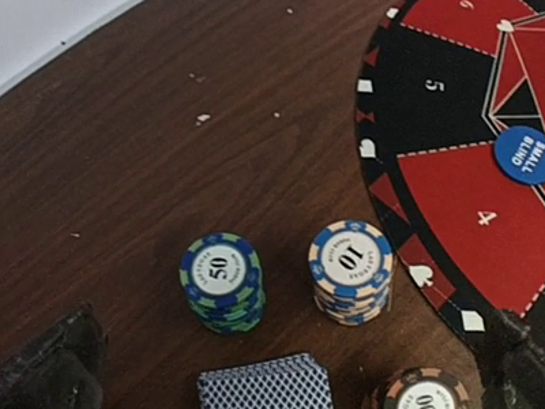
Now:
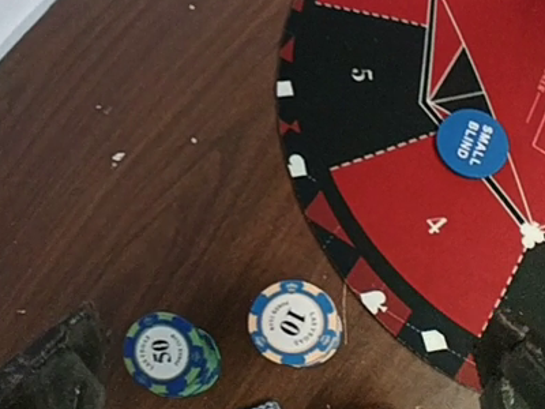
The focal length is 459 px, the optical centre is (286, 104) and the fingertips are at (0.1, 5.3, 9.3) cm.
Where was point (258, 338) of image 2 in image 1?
[316, 267]
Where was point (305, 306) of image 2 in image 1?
[365, 244]
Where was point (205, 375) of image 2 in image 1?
[252, 305]
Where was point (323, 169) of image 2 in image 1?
[390, 155]
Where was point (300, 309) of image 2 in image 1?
[359, 247]
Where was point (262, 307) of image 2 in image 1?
[324, 240]
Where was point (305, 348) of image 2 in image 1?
[359, 282]
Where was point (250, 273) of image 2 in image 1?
[308, 232]
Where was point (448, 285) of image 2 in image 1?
[492, 273]
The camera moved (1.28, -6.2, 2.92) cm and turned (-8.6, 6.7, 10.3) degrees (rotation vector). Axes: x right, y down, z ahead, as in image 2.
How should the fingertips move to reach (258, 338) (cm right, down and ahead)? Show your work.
Same point in image 1: (316, 267)
Lens distortion: too large to triangulate
Estimated depth ≈ 18.8 cm
Right of the camera ≈ -1.3 cm
Down from the camera ≈ 10.5 cm
Offset = (right, down, depth) - fingertips = (-1.3, 10.5, 18.8) - (0.1, 5.3, 9.3) = (-1.4, 5.2, 9.5) cm
If I closed now, would that point be between the fingertips? no
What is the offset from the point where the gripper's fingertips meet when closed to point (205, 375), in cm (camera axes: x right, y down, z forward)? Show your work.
Same point in image 1: (252, 305)
Lens distortion: too large to triangulate
Estimated depth ≈ 19.7 cm
Right of the camera ≈ -4.0 cm
Down from the camera ≈ 13.3 cm
Offset = (right, down, depth) - fingertips = (-4.0, 13.3, 19.7) - (0.1, 5.3, 9.3) = (-4.1, 8.0, 10.4) cm
If I closed now, would that point be between the fingertips? no
